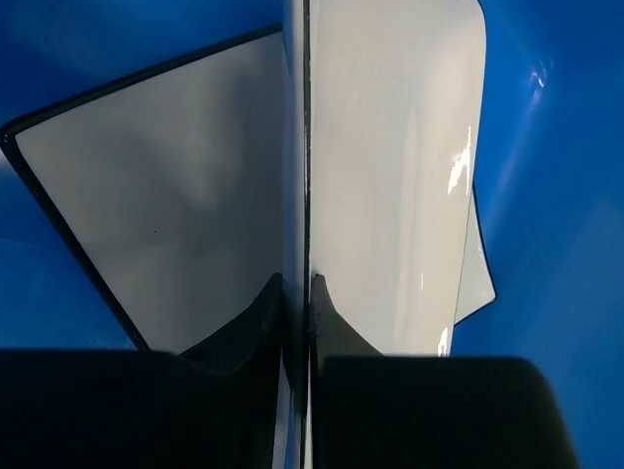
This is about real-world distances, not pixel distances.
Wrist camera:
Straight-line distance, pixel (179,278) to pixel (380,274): 9 centimeters.
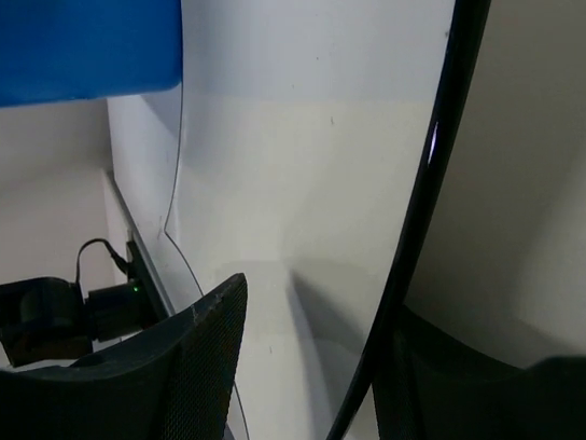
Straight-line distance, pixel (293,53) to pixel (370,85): 5 centimeters.
